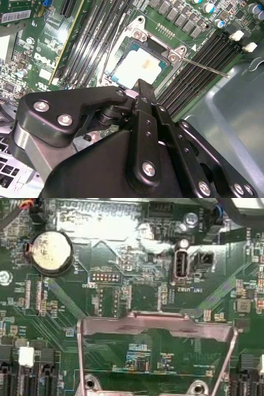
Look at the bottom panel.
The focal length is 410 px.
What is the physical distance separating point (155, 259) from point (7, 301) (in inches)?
3.15

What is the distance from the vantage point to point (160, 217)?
0.222m

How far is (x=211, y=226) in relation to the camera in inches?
8.40

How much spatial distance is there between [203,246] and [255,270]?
1.17 inches

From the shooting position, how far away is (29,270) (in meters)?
0.214

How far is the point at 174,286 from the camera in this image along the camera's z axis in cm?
21.6

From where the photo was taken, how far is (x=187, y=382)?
0.207 metres

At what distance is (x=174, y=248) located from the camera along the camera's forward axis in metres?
0.215

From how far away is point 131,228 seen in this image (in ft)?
0.721

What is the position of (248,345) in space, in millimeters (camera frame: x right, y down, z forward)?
(61, 25, 212)

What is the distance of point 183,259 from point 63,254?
6.1cm

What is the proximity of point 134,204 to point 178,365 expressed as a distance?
8.8 cm

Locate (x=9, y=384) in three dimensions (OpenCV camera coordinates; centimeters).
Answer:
(-6.1, 4.4, 19.9)

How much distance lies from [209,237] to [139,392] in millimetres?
90

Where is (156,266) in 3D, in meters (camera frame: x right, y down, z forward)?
(0.013, -0.016, 0.217)

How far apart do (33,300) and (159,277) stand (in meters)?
0.067

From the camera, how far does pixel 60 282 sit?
21.4 cm

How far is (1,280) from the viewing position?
211 mm
